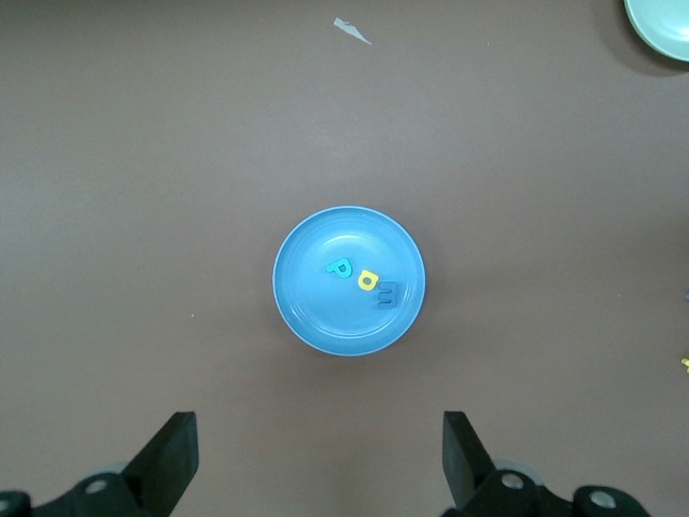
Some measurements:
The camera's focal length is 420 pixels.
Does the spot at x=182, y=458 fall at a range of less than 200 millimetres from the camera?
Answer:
yes
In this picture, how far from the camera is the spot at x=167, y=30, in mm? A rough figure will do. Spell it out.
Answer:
five hundred twenty-eight millimetres
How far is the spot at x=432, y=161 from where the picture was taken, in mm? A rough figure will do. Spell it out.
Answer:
five hundred forty-three millimetres
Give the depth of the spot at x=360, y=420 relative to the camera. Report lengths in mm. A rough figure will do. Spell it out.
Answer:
five hundred eighty-nine millimetres
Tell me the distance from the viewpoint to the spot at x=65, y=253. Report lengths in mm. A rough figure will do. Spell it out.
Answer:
five hundred sixty-eight millimetres
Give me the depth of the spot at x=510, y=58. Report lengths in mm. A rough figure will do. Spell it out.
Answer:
five hundred twenty-five millimetres
